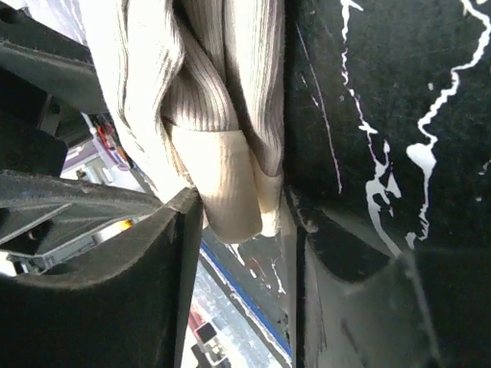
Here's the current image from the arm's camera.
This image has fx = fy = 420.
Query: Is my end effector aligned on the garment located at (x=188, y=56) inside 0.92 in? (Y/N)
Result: N
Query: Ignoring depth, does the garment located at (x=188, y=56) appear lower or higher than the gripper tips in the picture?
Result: higher
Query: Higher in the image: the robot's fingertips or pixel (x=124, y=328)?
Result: the robot's fingertips
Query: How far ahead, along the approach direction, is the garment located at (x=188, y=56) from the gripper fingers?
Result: 11 mm
